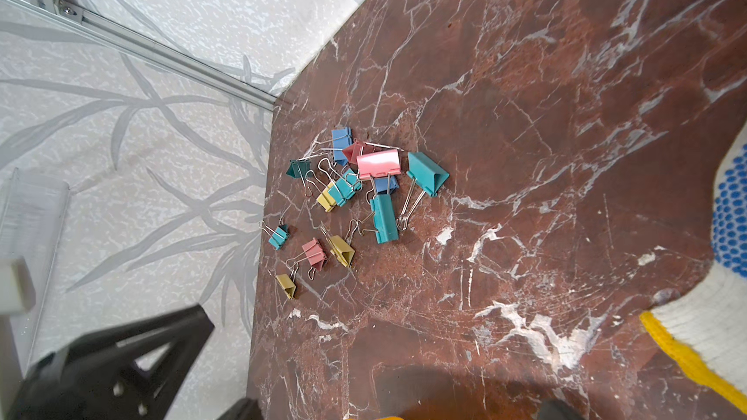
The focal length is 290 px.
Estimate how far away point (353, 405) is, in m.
0.373
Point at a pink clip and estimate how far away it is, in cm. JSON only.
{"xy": [380, 163], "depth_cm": 34.4}
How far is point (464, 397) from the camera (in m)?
0.260
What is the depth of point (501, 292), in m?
0.246
